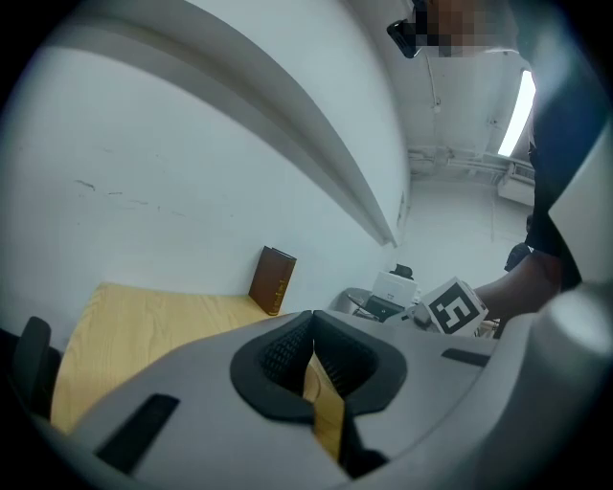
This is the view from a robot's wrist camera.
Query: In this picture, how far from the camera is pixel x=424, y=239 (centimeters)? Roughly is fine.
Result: 227
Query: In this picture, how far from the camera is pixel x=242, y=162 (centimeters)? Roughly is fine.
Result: 43
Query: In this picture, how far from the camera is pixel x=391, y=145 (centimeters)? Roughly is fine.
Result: 113
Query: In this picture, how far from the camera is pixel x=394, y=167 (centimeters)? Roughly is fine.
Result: 129
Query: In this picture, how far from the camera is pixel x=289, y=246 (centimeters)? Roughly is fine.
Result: 68
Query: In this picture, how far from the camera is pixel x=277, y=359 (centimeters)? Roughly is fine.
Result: 7
